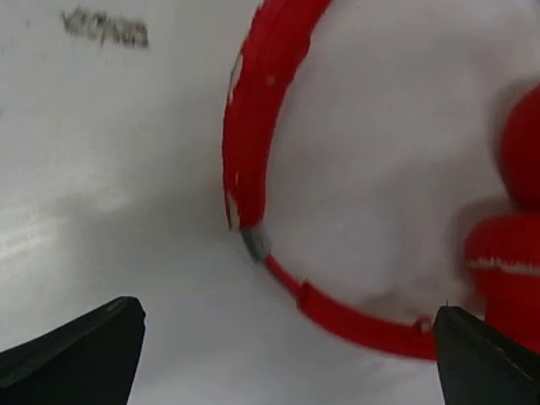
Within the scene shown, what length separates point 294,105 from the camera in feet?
0.747

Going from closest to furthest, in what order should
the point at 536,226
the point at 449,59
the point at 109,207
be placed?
the point at 536,226, the point at 109,207, the point at 449,59

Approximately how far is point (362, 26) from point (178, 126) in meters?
0.088

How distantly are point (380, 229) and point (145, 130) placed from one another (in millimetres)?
107

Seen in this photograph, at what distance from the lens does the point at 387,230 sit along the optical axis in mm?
237

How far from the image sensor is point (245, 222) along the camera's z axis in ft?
0.656

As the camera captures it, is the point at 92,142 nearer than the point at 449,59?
Yes

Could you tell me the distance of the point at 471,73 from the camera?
0.244 metres

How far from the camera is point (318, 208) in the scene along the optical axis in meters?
0.231

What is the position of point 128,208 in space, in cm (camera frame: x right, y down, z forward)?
(-5.5, 0.3, 21.6)

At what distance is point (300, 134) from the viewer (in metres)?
0.229

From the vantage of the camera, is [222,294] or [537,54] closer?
[222,294]

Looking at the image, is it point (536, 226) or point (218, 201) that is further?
point (218, 201)

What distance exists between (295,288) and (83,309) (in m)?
0.084

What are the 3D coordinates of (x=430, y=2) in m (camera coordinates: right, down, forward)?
(0.070, -0.087, 0.239)

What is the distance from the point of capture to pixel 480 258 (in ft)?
0.682

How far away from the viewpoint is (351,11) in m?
0.232

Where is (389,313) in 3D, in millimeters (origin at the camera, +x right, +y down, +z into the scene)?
(54, 50, 239)

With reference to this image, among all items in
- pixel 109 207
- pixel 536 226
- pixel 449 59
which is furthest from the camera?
pixel 449 59

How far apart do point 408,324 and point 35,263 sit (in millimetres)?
150

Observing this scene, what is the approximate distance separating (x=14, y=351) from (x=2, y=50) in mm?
137

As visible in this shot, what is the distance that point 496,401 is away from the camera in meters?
0.095

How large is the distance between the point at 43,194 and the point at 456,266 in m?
0.178
